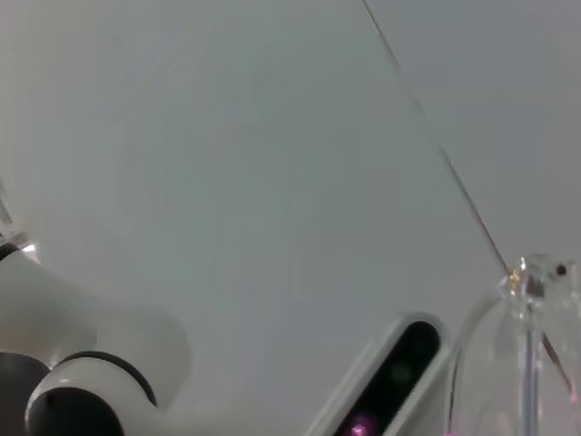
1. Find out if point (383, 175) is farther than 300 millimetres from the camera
yes
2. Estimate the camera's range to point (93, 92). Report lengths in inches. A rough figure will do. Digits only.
31
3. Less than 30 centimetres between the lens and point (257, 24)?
no
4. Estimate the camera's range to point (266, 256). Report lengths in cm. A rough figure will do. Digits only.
77
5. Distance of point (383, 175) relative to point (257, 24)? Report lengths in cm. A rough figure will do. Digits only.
18
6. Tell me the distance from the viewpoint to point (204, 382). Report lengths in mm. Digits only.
774
